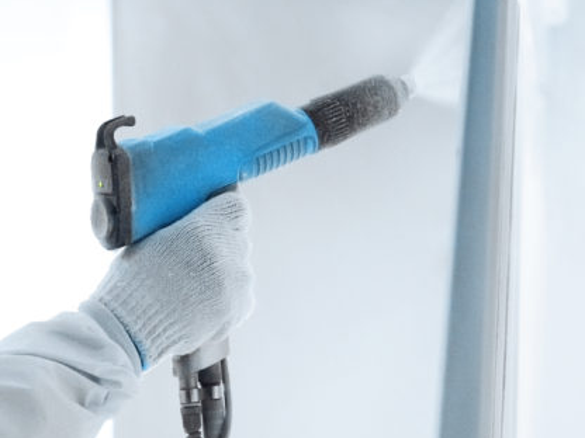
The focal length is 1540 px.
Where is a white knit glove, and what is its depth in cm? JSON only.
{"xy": [184, 281], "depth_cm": 102.8}
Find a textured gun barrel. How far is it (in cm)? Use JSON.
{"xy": [356, 108], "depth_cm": 107.7}
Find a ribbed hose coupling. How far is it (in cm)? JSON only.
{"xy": [194, 424], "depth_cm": 104.4}
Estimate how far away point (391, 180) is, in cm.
136.8
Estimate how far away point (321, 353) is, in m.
1.373
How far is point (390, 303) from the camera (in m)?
1.355
